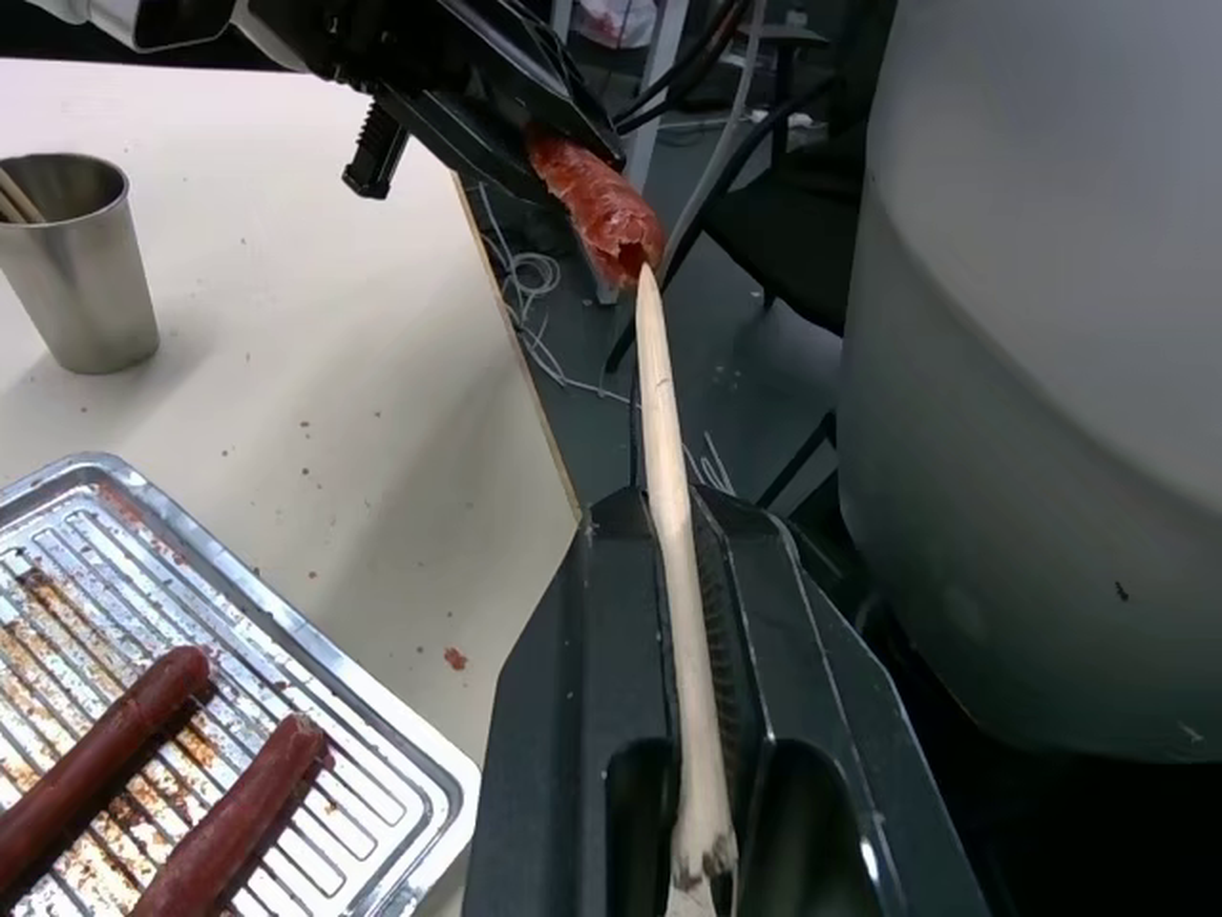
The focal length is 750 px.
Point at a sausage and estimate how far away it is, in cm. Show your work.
Location: (41, 816)
Opposite edges: (75, 745), (109, 779)
Apparent size = √((109 − 75)² + (779 − 745)²) = 48 px
True size ≈ 1.4 cm
Distance = focal length × true size ÷ apparent size = 750 × 1.4 ÷ 48 = 21.9 cm
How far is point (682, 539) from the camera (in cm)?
8.3
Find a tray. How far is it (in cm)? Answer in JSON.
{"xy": [111, 577], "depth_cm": 27.3}
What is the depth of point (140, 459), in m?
0.319
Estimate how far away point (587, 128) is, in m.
0.180
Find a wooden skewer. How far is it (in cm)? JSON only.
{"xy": [701, 841], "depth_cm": 6.3}
